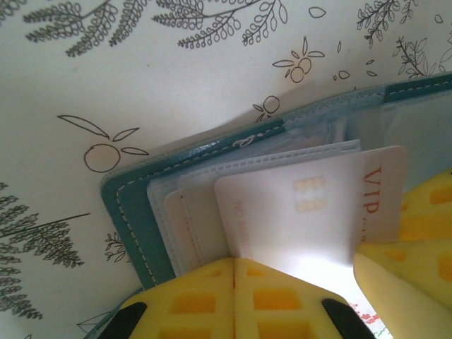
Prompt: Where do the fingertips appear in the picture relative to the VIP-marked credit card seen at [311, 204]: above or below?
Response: below

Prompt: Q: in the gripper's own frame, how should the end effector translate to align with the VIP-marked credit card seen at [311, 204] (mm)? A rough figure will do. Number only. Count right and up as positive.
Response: (23, 27)

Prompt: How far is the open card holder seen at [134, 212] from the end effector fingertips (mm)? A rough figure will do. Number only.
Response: 39

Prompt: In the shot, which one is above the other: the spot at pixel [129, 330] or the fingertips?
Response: the fingertips

